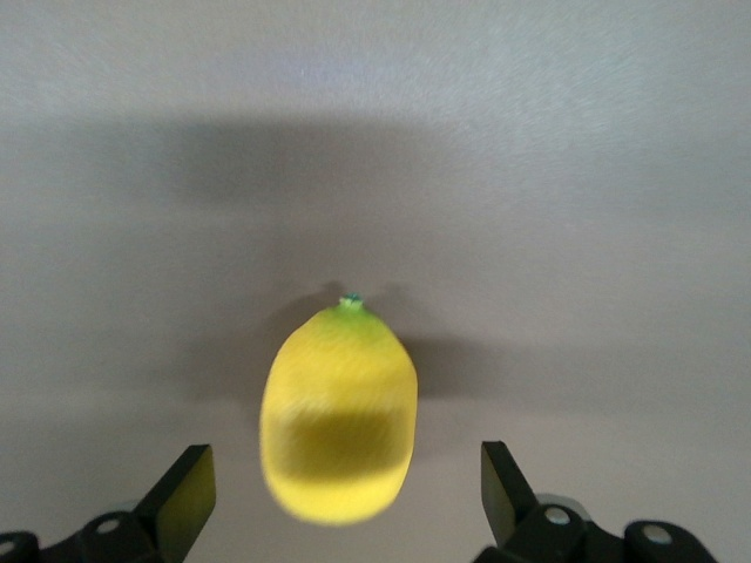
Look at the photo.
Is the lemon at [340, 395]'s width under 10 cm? Yes
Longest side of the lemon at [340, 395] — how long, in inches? 3.4 in
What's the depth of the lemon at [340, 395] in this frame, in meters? 0.151 m
